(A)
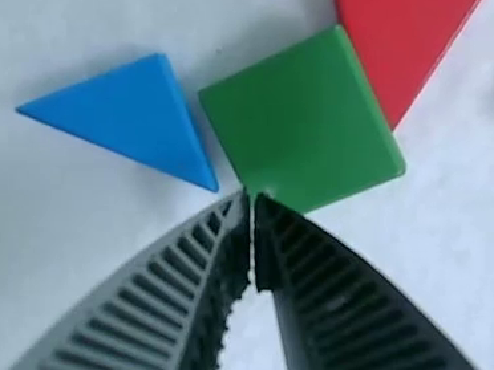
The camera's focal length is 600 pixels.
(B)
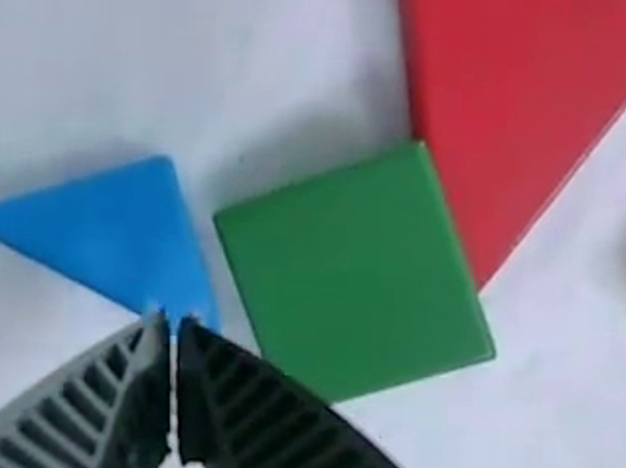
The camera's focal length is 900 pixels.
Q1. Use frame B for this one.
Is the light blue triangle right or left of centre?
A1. Left

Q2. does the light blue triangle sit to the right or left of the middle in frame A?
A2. Left

